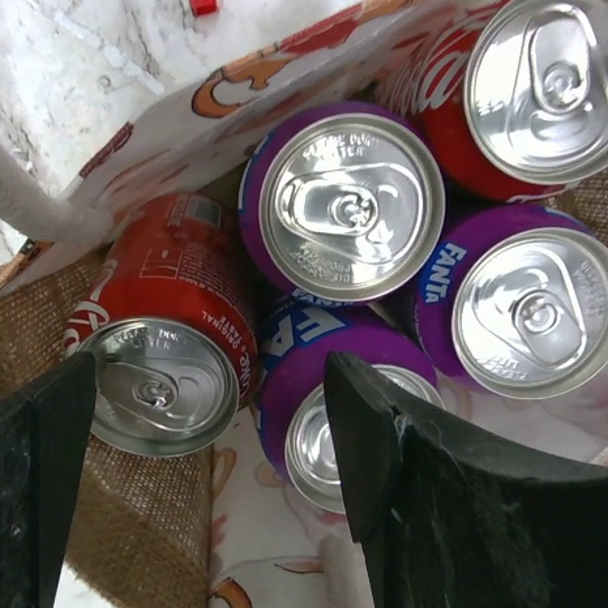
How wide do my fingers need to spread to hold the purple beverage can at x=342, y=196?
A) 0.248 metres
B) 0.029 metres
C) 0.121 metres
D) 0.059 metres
D
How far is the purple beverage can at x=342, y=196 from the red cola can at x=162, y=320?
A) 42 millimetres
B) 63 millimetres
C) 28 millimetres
B
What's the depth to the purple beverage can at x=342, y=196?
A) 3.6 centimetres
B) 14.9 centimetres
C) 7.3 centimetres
B
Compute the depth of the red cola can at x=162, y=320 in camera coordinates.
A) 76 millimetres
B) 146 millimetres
B
